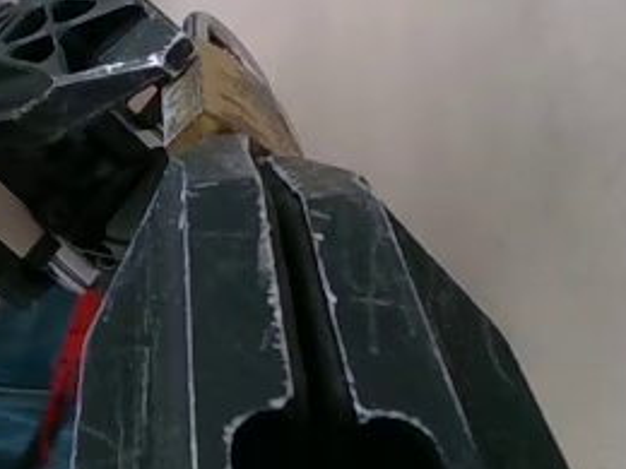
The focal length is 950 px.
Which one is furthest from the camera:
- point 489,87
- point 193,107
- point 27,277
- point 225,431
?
point 489,87

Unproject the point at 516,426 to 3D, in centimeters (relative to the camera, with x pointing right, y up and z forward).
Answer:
(1.3, -1.2, 6.6)

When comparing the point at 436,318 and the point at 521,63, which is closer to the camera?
the point at 436,318

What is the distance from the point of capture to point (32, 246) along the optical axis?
194mm

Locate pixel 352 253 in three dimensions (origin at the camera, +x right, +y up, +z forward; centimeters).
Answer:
(0.3, -0.1, 7.3)

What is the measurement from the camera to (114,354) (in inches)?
2.62

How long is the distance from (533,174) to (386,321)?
15.8cm

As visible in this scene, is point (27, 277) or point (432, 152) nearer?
point (27, 277)

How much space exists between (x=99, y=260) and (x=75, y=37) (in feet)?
0.172

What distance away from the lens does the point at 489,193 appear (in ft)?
0.755

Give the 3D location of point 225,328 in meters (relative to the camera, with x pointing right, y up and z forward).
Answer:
(-0.006, -0.006, 0.065)

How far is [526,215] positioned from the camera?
0.218 meters

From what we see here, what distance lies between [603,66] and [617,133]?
0.016 meters

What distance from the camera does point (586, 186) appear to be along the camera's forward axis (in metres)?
0.205

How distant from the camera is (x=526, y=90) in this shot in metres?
0.225

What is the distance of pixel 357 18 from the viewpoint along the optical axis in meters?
0.296

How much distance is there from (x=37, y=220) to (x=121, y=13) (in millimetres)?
50

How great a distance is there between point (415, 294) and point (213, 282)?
0.047 ft

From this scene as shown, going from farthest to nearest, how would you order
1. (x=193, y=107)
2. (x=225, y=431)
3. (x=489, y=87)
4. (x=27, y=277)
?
(x=489, y=87), (x=27, y=277), (x=193, y=107), (x=225, y=431)

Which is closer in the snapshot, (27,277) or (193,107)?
(193,107)

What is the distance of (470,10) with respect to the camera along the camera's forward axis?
24.8 centimetres

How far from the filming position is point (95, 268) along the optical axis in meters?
0.201
